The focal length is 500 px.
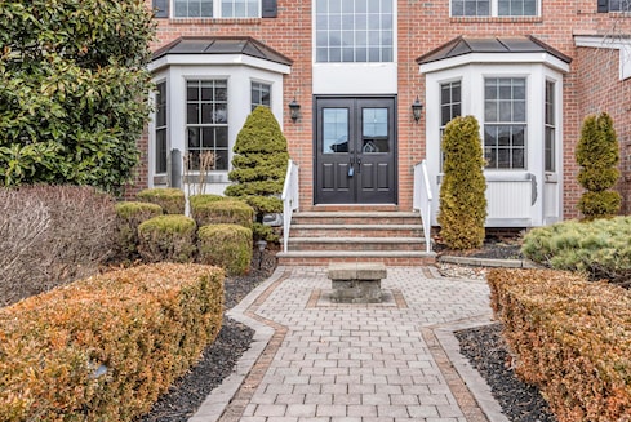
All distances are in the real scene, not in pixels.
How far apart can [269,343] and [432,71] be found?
7.63 m

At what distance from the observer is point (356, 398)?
3239mm

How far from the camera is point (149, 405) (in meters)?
2.93

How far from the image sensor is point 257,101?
10.5 meters

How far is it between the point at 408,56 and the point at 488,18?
1.91 meters

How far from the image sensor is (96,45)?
27.0 feet

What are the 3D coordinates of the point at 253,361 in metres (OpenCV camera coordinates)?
(-0.48, 1.19, 3.98)

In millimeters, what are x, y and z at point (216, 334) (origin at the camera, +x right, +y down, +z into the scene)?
(-851, 1069, 4387)

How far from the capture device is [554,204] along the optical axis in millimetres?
10253

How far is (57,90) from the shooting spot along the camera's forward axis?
742 cm

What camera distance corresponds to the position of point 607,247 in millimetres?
4147

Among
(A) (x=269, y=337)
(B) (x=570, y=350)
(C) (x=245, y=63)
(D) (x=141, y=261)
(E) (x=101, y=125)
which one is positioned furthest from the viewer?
(C) (x=245, y=63)

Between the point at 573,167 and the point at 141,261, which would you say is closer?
the point at 141,261

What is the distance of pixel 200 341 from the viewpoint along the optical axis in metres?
3.85

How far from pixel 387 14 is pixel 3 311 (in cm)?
981

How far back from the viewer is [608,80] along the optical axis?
9.00m

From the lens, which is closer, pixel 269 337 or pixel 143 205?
pixel 269 337

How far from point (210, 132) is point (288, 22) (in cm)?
296

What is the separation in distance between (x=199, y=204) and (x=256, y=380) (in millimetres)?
4840

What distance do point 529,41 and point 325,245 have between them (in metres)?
6.00

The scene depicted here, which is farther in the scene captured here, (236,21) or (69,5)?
(236,21)

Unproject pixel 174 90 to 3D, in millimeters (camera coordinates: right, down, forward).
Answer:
(-2809, -2414, 10172)

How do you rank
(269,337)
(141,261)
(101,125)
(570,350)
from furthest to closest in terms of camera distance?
(101,125), (141,261), (269,337), (570,350)
